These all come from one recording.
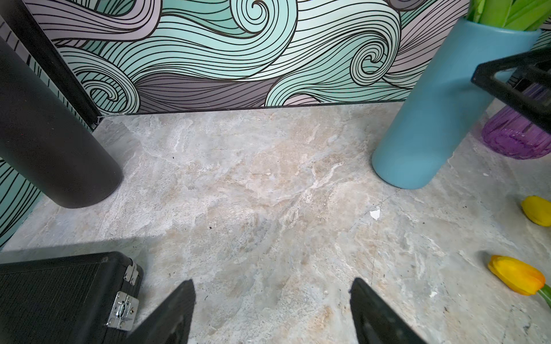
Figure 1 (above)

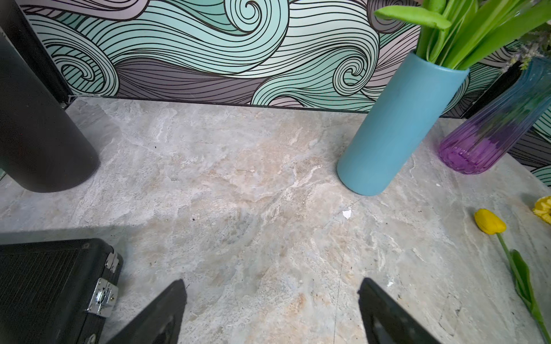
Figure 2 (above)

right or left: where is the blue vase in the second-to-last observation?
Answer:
Right
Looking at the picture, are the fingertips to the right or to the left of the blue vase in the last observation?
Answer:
Left
